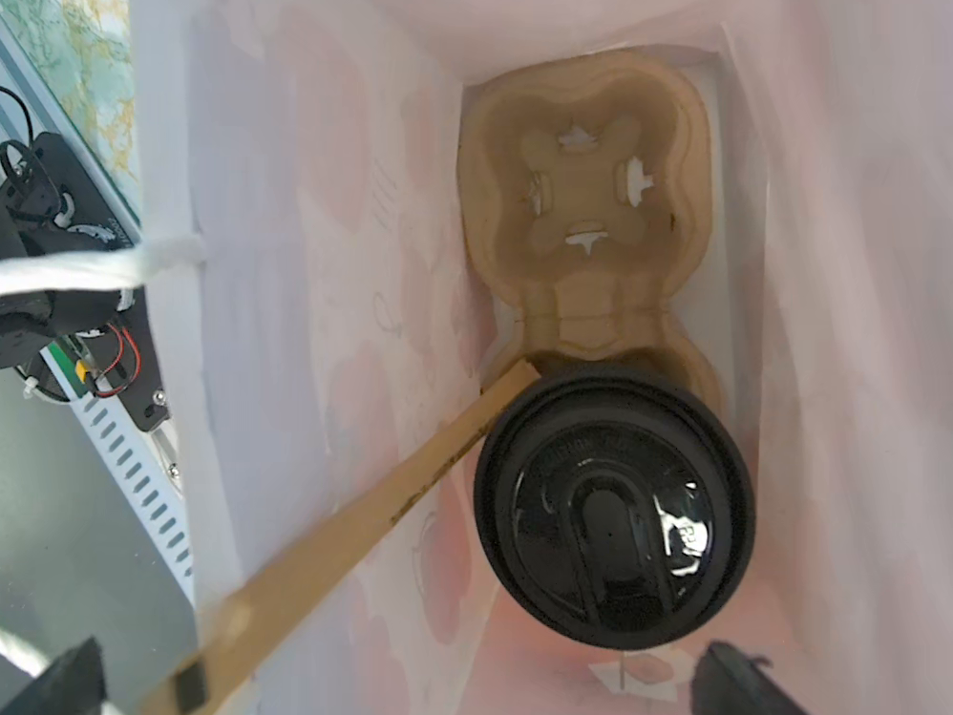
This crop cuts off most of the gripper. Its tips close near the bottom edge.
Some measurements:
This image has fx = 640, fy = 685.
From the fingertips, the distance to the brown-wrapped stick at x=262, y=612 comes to 3.3 cm.
